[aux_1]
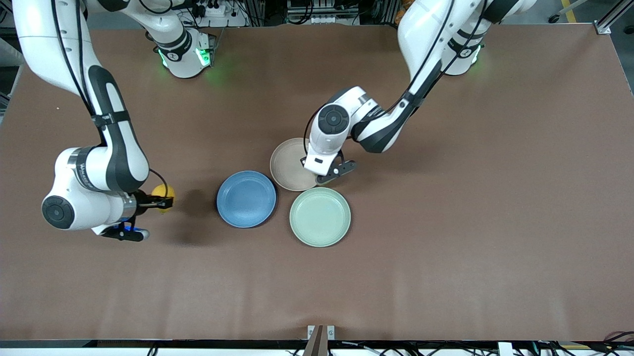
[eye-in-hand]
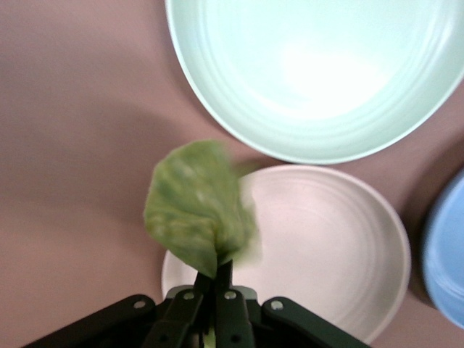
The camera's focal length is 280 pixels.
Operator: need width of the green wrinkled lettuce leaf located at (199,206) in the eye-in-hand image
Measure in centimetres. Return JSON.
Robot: {"value_cm": 6}
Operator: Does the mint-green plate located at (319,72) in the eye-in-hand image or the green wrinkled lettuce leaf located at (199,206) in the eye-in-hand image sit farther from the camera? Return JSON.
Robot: {"value": "mint-green plate"}
